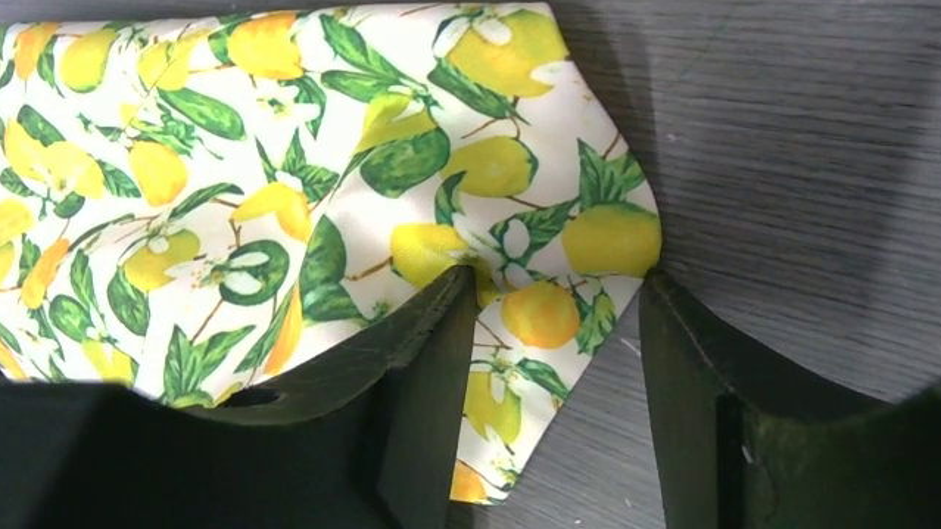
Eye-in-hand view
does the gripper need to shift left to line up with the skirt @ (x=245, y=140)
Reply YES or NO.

YES

